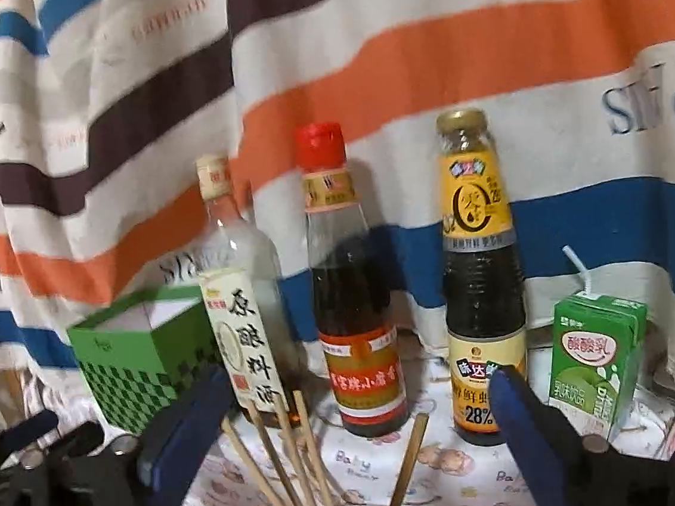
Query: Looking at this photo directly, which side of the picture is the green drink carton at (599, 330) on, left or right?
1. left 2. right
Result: 2
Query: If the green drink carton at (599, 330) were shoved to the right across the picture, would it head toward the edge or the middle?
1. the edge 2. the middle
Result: 1
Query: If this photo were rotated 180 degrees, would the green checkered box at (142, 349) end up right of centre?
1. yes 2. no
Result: 1
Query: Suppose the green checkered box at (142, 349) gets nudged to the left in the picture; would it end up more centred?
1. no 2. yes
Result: 1
